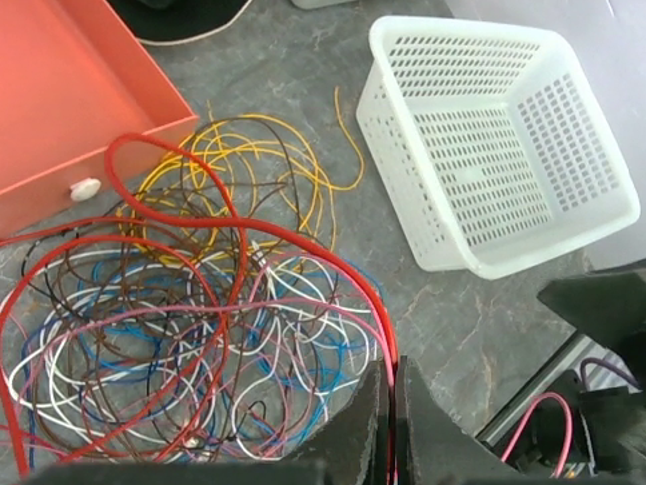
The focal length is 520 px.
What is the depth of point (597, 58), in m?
0.671
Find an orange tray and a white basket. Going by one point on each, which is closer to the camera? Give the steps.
Orange tray: at (62, 80), depth ≈ 39.6 cm
White basket: at (491, 142), depth ≈ 68.7 cm
Depths: 39.6 < 68.7
Closer: orange tray
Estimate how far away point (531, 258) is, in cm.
50.6
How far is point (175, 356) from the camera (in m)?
0.388
